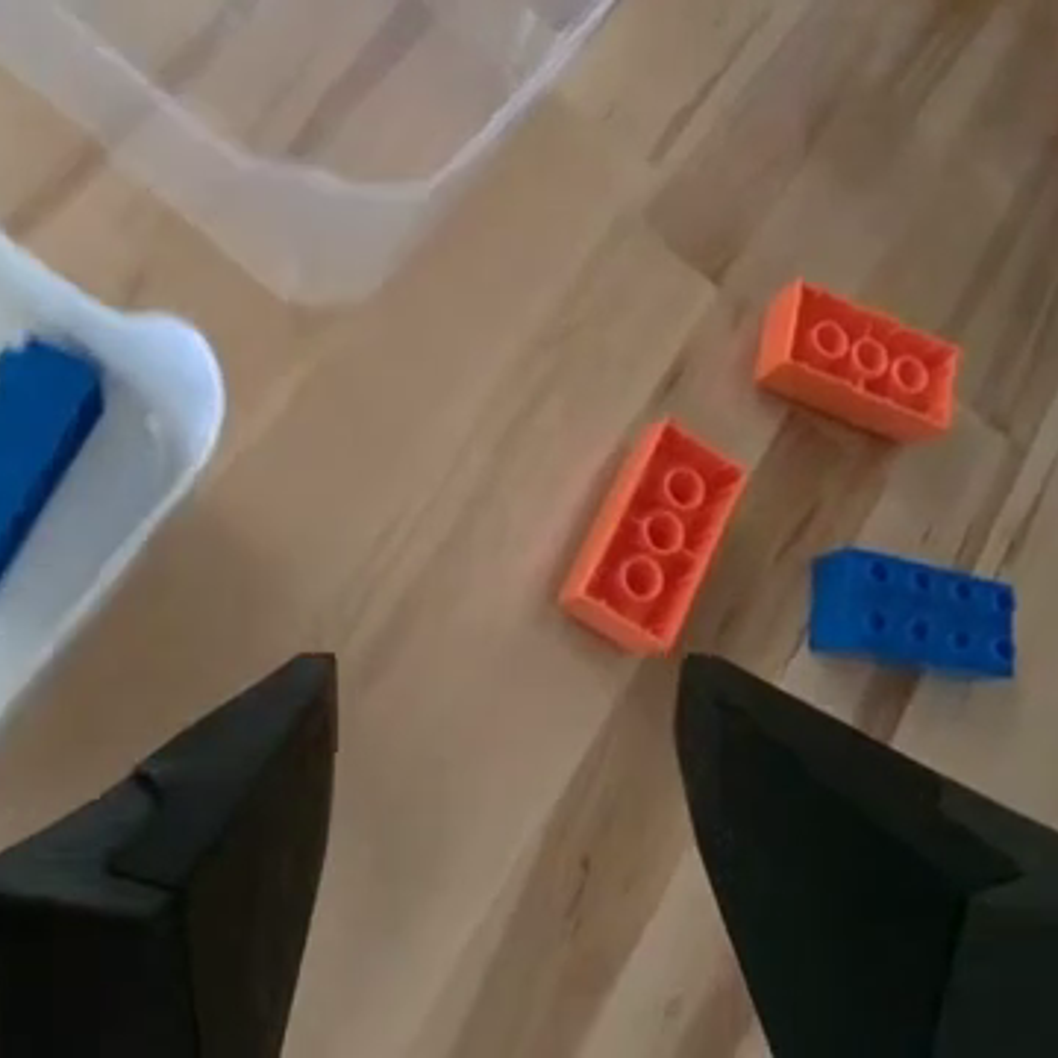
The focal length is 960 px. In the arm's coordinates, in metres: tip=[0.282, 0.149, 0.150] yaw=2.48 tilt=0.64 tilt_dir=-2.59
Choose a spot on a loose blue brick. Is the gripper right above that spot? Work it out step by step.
Loose blue brick: at (915, 612)
Spot straight below the gripper: (327, 745)
Offset right in the picture ≈ 0.182 m
Offset up in the picture ≈ 0.040 m
Picture right, in the arm's axes = (cos(yaw), sin(yaw)) = (cos(2.48), sin(2.48)) = (-0.789, 0.614)
Picture up, in the arm's axes = (-sin(yaw), cos(yaw)) = (-0.614, -0.789)
Move = offset right × picture right + offset up × picture up = 0.182 × (-0.789, 0.614) + 0.040 × (-0.614, -0.789) = (-0.168, 0.080) m
New position = tip + move = (0.282, 0.149) + (-0.168, 0.080) = (0.114, 0.229) m
Distance to move = √((-0.168)² + 0.080²) = 0.186 m
Lined up (within 0.02 m)? 0.186 ≥ 0.02, so no
